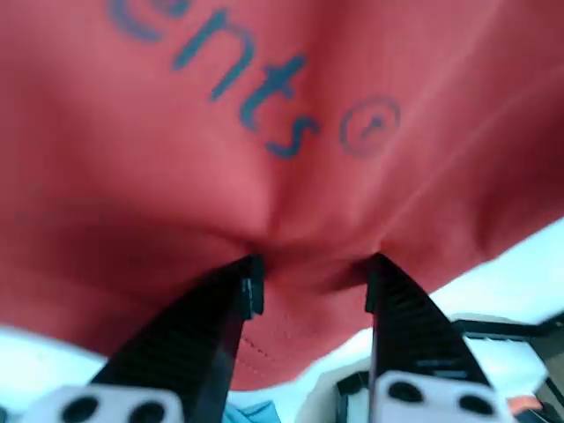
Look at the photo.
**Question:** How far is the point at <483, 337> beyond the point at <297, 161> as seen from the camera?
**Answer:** 8.5 cm

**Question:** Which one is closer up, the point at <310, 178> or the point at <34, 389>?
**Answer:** the point at <310, 178>

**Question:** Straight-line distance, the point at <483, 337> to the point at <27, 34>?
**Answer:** 20.3 cm

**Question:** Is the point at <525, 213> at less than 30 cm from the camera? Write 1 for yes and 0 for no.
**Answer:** 1

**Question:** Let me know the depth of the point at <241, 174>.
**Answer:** 10.0 cm

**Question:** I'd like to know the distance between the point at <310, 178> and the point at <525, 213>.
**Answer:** 7.2 cm

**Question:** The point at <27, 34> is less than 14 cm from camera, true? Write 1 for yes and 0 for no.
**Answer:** 1

